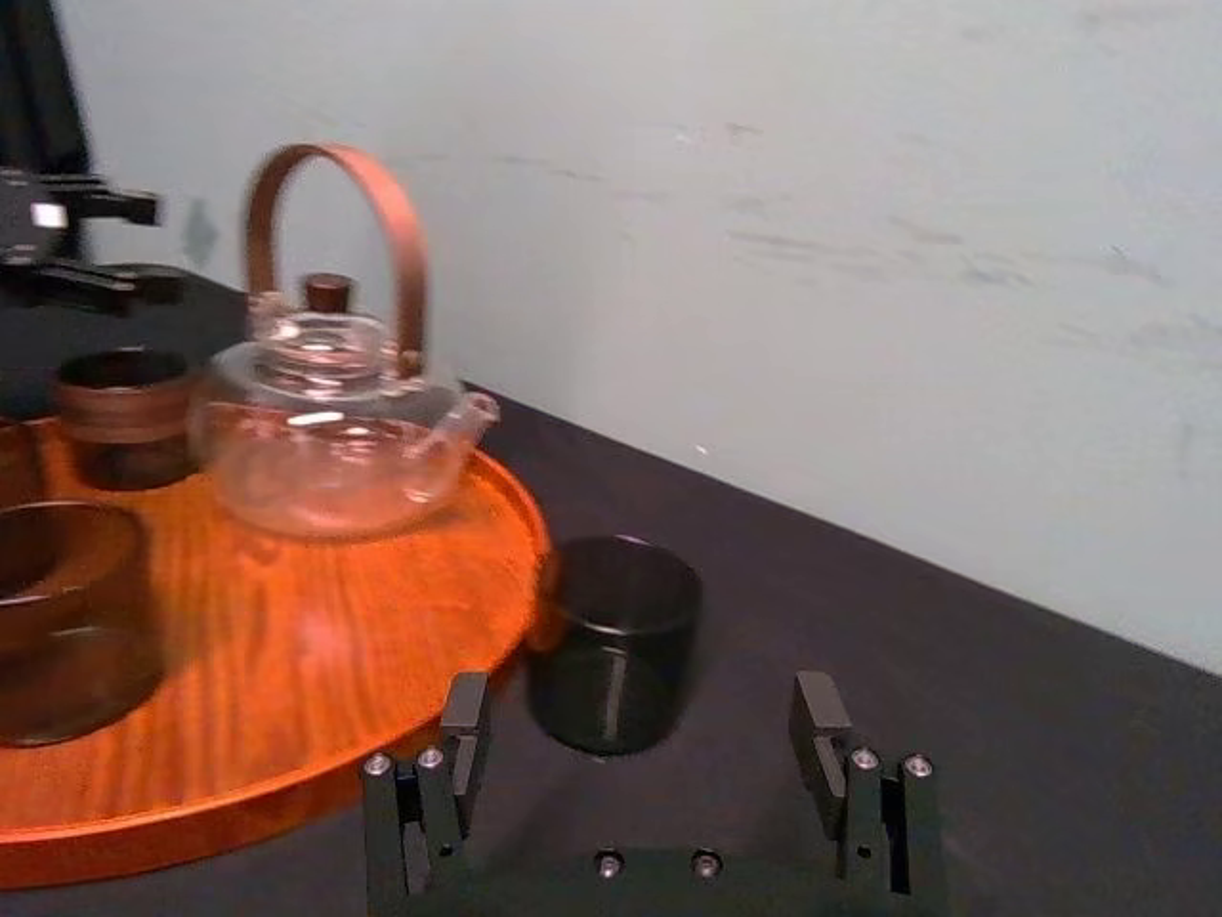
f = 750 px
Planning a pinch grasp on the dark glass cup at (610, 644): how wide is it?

2.3 in

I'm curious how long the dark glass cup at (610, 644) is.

3.3 in

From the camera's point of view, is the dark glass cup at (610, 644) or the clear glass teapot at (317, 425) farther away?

The clear glass teapot

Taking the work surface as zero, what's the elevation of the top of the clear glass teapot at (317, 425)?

4.1 in

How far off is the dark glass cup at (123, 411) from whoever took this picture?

14.9 in

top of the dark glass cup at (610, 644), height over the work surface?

2.3 in

